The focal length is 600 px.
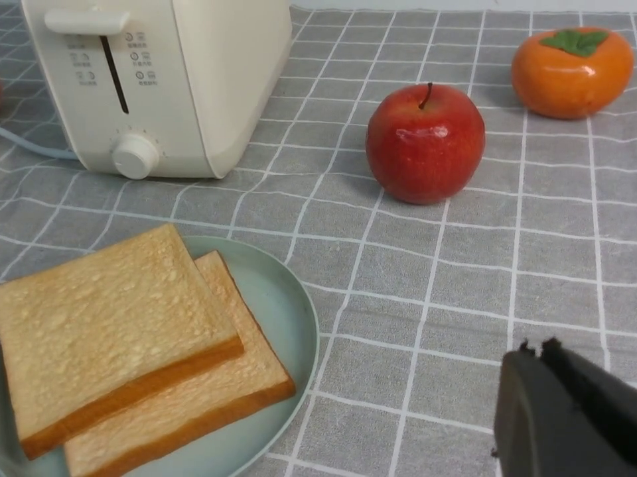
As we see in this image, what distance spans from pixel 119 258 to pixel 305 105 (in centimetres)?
25.9

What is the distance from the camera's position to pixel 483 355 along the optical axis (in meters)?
0.330

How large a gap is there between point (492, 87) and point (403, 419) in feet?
1.161

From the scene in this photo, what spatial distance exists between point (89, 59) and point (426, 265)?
0.851 ft

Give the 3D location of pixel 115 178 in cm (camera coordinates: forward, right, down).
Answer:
(47.5, -16.1, -4.8)

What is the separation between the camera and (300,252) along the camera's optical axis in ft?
1.333

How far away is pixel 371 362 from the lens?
0.337 m

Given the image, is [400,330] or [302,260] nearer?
[400,330]

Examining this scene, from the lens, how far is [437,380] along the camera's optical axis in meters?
0.323

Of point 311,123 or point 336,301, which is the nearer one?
point 336,301

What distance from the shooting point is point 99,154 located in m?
0.447

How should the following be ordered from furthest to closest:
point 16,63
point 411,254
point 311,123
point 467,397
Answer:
1. point 16,63
2. point 311,123
3. point 411,254
4. point 467,397

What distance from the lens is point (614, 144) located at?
0.471m

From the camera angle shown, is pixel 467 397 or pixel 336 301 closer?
pixel 467 397

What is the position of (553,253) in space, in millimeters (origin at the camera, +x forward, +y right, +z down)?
(389, 150, 10)

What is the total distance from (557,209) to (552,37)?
0.504ft

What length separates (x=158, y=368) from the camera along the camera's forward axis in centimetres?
30.3

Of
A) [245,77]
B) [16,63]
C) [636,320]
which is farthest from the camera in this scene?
[16,63]

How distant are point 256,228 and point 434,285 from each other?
0.131 metres

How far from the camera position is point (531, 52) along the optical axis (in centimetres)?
47.9

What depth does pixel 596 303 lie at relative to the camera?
0.356 meters

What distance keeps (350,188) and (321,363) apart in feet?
0.528

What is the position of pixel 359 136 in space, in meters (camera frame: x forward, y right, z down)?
(0.511, 0.035, -0.087)
